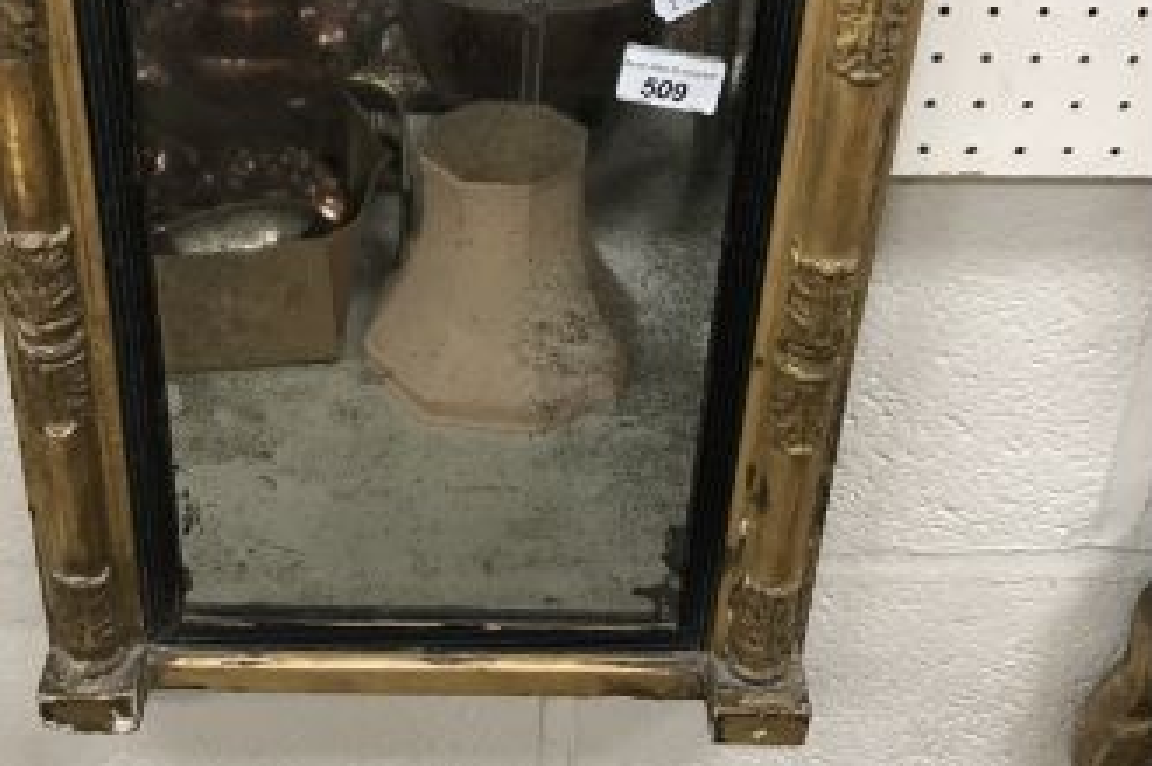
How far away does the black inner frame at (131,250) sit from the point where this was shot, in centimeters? 114.6 cm
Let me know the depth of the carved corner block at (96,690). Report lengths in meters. 1.231 m
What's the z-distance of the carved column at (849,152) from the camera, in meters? 1.092 m
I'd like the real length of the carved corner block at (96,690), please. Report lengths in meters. 0.060 m
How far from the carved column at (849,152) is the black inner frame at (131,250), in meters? 0.353 m
